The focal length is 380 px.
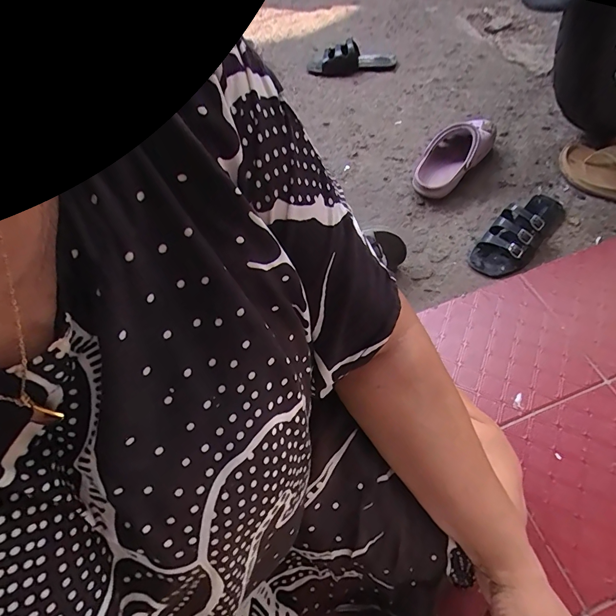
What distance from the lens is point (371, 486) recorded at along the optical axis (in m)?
0.335

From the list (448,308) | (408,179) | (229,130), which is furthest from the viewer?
(408,179)

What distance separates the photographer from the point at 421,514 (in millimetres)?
337

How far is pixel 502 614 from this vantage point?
306 mm

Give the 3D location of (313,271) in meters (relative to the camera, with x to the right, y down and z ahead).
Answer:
(0.004, -0.023, 0.241)

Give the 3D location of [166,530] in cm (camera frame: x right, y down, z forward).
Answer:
(-7.1, 11.2, 19.1)

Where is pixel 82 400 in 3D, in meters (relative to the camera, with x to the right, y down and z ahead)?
(-0.109, 0.045, 0.185)

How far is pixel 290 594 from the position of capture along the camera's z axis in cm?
40.1

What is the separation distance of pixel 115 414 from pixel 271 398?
0.250 feet

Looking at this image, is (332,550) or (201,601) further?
(332,550)

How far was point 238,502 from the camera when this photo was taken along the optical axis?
0.200 metres

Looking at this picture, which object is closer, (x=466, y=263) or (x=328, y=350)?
(x=328, y=350)

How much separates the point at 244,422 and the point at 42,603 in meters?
0.114

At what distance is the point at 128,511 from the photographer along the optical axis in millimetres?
188

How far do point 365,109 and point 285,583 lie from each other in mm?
911

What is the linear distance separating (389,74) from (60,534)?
40.90 inches

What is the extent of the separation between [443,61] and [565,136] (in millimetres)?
358

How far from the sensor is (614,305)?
59.1 cm

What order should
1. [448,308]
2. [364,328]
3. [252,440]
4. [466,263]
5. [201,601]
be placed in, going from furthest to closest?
1. [466,263]
2. [448,308]
3. [364,328]
4. [201,601]
5. [252,440]

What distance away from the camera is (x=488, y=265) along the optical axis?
67.2 centimetres

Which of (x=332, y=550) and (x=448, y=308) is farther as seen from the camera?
(x=448, y=308)

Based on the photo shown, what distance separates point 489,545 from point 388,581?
113 mm

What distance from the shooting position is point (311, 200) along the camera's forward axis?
227mm
